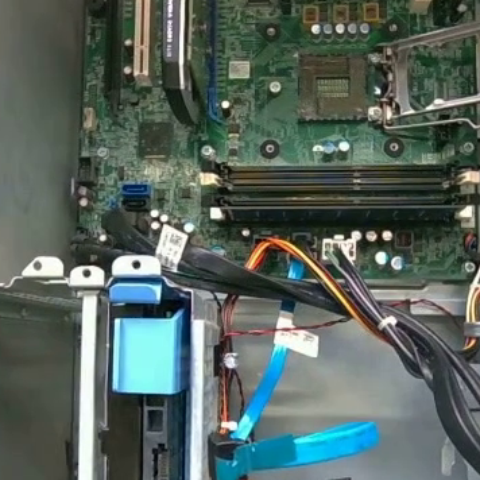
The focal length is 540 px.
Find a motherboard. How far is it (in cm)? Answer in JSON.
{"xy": [240, 126], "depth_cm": 33.0}
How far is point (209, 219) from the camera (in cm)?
32.7
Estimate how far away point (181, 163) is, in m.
0.331
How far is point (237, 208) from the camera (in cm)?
29.6
